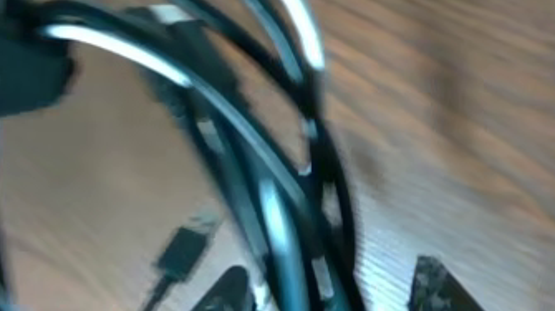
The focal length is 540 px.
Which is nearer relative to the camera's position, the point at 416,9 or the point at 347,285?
the point at 347,285

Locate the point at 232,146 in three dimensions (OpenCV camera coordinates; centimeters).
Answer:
(-0.9, -0.2, 11.7)

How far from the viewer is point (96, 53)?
400 millimetres

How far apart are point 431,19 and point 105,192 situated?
0.248 m

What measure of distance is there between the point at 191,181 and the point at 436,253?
160mm

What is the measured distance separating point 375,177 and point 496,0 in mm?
114

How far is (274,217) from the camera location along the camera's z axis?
115 millimetres

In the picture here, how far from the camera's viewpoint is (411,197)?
285 mm

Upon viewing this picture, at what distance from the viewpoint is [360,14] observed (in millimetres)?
305

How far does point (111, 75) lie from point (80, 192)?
87mm

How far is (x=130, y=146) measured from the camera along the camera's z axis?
378mm

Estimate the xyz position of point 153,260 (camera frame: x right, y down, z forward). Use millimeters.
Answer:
(-80, 68, 363)

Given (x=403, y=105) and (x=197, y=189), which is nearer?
(x=403, y=105)

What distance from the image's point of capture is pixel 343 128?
305 millimetres

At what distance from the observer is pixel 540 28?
10.18 inches

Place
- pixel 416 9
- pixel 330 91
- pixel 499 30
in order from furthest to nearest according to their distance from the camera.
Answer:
pixel 330 91 → pixel 416 9 → pixel 499 30

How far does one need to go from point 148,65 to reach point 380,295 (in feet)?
0.701

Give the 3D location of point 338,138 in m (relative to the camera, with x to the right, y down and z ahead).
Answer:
(0.036, -0.010, 0.307)

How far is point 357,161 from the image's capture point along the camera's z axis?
0.985 ft

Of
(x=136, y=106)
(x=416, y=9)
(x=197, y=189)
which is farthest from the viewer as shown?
(x=136, y=106)

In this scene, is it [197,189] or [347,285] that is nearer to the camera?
[347,285]

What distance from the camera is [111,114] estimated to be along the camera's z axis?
0.389 m

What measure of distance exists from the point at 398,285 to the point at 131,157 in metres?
0.199
